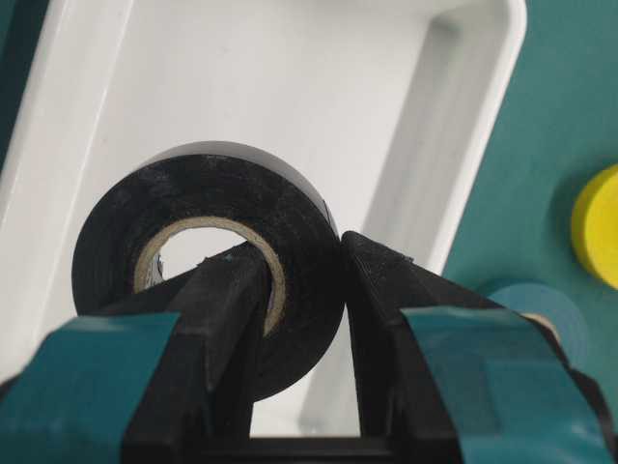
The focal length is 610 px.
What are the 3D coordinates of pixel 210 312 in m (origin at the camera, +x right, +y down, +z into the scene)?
(-0.016, 0.014, 0.101)

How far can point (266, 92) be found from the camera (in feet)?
1.150

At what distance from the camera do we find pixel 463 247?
1.183 ft

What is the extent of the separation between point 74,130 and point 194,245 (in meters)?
0.090

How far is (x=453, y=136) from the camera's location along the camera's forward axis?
331mm

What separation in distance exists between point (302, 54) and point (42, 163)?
15.3cm

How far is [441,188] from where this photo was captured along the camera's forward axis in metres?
0.327

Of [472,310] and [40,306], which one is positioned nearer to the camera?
[472,310]

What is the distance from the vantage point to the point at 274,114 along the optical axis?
1.153ft

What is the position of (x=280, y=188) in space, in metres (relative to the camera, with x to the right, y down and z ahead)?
(-0.006, -0.009, 0.140)

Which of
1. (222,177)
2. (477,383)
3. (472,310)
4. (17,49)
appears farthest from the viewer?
(17,49)

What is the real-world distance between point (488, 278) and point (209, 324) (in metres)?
0.293

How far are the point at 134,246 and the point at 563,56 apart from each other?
0.296 m

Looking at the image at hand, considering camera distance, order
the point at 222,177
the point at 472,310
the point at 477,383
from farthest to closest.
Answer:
1. the point at 222,177
2. the point at 472,310
3. the point at 477,383

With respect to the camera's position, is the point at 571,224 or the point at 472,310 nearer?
the point at 472,310

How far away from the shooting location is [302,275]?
14.9cm

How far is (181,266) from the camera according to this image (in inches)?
13.81

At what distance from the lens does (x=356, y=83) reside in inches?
13.80

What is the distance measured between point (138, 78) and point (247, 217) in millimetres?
237

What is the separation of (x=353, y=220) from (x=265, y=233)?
21.6cm

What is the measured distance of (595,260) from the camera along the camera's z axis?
34.4 centimetres

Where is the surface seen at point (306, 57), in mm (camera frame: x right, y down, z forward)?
(0, -96, 349)
